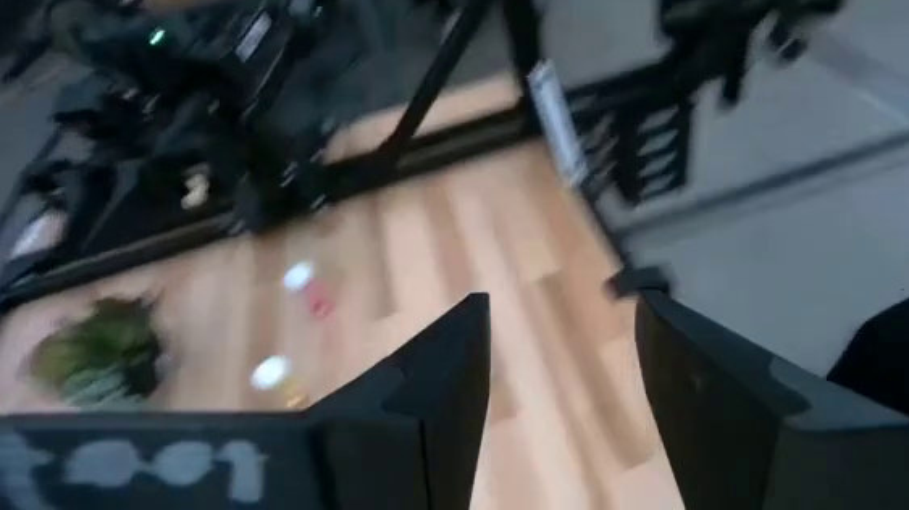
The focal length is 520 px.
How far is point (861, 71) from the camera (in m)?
2.100
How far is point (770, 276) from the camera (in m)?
1.509
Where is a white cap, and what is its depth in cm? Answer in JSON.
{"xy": [270, 373], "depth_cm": 52.4}
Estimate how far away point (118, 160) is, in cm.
46.4
